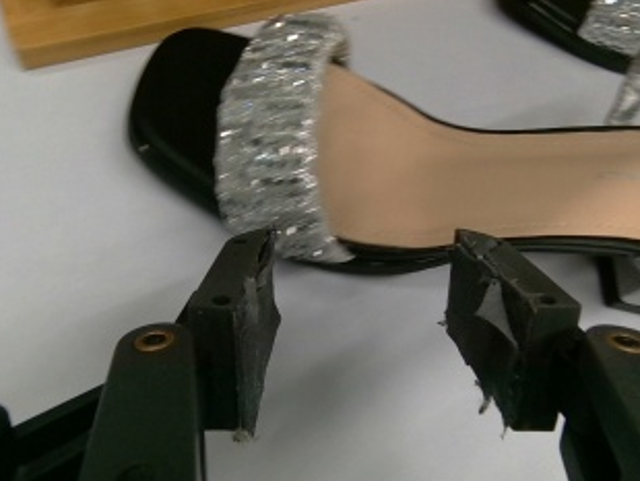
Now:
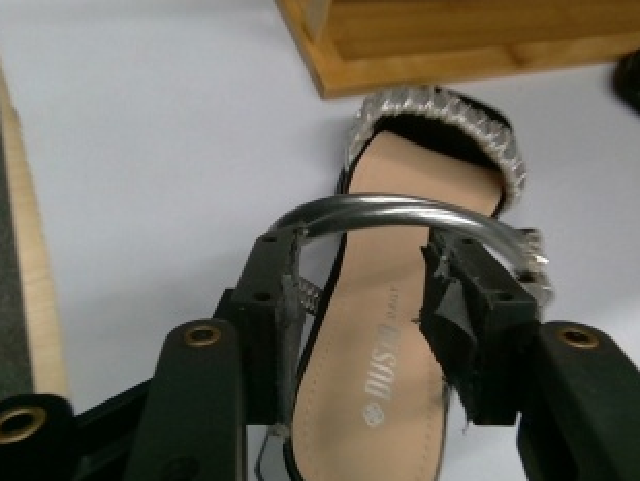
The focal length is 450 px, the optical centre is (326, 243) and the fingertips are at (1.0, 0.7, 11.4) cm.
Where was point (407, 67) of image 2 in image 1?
[162, 5]
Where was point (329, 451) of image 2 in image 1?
out of view
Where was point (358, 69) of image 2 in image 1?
[77, 16]
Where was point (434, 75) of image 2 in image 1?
[209, 12]
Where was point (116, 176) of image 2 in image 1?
out of view
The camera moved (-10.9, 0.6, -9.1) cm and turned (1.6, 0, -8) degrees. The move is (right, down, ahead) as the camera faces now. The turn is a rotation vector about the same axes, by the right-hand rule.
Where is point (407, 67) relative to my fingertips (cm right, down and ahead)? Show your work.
In image 1: (162, 5)
Lens distortion: small
Corrected for the turn = (162, 5) rotated by (-1.6, 0, 8) degrees = (198, 1)
Shift in x = 198 - 407 = -209 px
Pixels from centre = 198 - 326 = -128 px
Depth = (focal length * move right - pixels from centre * move ahead) / shift = (450 * (-10.9) - (-128) * (-9.1)) / (-209) = (-4905 - 1164.8) / (-209) = -6069.8 / (-209) = 29.0 cm
Right of the camera ~ 5.3 cm
Down from the camera ~ -11.5 cm
Offset = (right, down, depth) - fingertips = (5.3, -11.5, 29.0) - (1.0, 0.7, 11.4) = (4.3, -12.2, 17.6) cm
Between the fingers? no
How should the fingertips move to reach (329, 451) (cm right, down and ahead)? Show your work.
In image 1: out of view, so can't triangulate
Estimated depth ~ 16.1 cm
Right of the camera = (x - centre x) * depth / focal length = (329 - 326) * 16.1 / 450 = 0.1 cm
Down from the camera = (y - centre y) * depth / focal length = (451 - 243) * 16.1 / 450 = 7.4 cm
Offset = (right, down, depth) - fingertips = (0.1, 7.4, 16.1) - (1.0, 0.7, 11.4) = (-0.9, 6.7, 4.7) cm
Between the fingers? no
